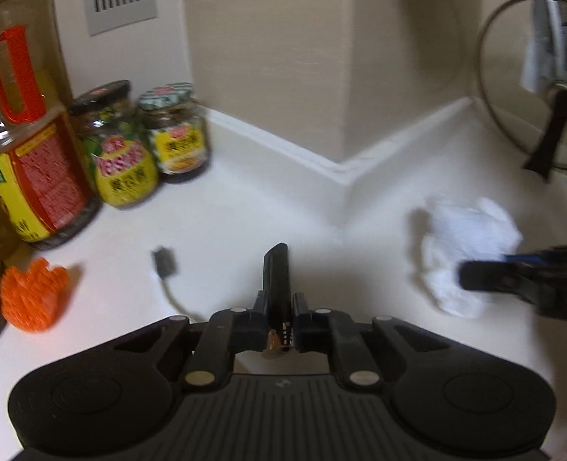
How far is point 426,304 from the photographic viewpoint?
16.6cm

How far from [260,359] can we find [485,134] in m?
0.502

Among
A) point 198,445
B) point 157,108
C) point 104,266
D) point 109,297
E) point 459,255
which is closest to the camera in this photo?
point 198,445

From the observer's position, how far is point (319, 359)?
141 millimetres

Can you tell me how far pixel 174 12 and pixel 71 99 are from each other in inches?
5.81

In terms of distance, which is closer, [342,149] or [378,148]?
[342,149]

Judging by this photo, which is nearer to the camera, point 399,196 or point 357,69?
point 357,69

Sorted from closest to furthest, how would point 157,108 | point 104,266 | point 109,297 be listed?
point 109,297 → point 104,266 → point 157,108

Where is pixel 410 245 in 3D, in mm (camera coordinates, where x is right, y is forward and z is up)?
(100, 205, -12)

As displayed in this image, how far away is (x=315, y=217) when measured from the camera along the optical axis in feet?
0.740

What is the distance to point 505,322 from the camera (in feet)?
0.478

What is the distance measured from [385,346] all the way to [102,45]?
0.336m

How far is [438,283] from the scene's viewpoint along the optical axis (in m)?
0.151

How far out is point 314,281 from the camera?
0.610 feet

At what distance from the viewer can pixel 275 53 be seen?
18.3 centimetres

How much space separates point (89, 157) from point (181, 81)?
145mm

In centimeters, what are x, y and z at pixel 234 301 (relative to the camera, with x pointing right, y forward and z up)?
(-3.2, 17.7, -4.6)

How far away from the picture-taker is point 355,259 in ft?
0.651

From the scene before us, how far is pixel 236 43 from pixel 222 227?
16.4cm

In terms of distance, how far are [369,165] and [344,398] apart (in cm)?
17.8

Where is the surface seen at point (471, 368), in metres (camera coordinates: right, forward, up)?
(0.047, 0.053, -0.035)

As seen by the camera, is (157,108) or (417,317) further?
(157,108)

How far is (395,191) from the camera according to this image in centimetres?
25.0
